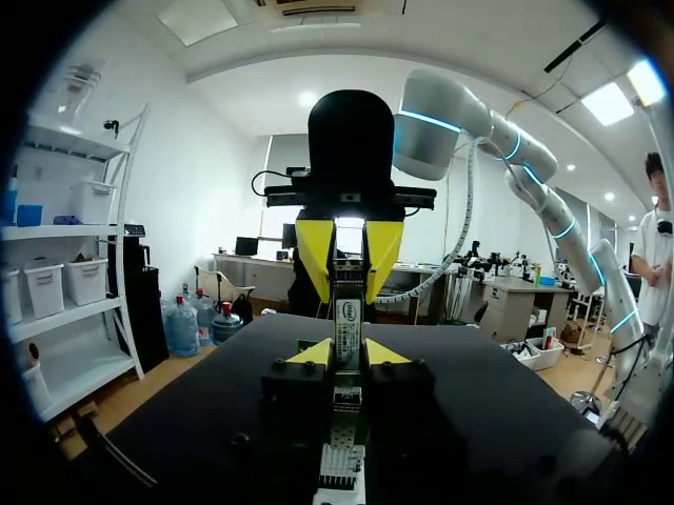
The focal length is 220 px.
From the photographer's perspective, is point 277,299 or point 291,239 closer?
point 291,239

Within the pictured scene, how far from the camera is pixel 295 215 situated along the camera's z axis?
308.6 centimetres

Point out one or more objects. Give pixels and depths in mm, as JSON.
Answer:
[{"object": "optical module", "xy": [348, 311], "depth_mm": 114}]

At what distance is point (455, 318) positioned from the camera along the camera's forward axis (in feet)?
7.53

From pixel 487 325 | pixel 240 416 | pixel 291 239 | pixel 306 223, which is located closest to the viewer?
pixel 306 223

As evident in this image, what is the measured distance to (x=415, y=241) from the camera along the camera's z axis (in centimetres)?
294.9

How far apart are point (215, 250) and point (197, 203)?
696 mm

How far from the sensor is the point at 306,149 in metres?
2.99

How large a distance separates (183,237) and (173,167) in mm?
747

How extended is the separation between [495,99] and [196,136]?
10.198 feet

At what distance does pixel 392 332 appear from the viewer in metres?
0.59

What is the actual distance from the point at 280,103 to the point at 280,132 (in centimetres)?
85.4

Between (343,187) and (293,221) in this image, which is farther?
(293,221)

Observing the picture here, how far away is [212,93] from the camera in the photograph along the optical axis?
1.57 m

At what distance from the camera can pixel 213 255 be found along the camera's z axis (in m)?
2.40

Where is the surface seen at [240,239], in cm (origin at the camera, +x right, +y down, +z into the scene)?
(-133.3, -22.3, 253.3)

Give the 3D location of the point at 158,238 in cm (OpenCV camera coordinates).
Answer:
(-176.2, -17.7, 150.2)

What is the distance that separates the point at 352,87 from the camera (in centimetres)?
174.1
